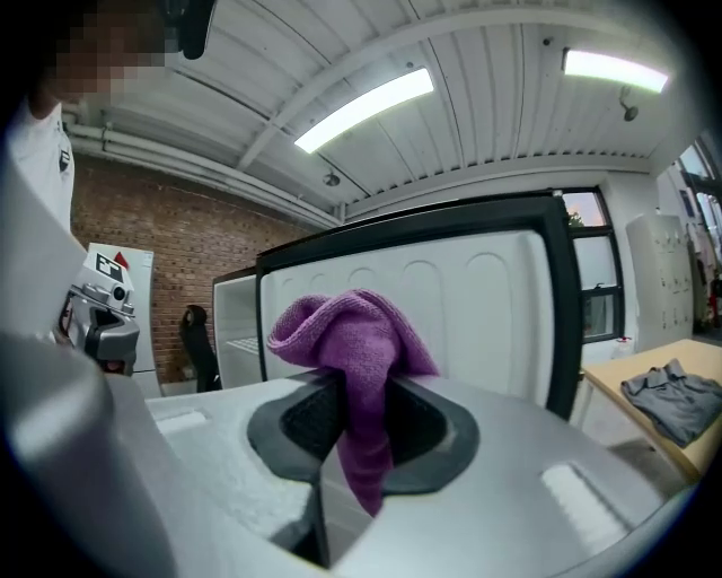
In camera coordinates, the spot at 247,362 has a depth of 0.510 metres.
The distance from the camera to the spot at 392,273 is 0.161 metres.
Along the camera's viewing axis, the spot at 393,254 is 0.160 metres out.
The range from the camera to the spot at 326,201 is 2.580 metres.
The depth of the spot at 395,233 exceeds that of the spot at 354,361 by 0.066 metres.
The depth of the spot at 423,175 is 1.982 metres.
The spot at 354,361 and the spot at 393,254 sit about 0.108 metres from each other.
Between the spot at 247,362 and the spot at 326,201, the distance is 2.658 metres.
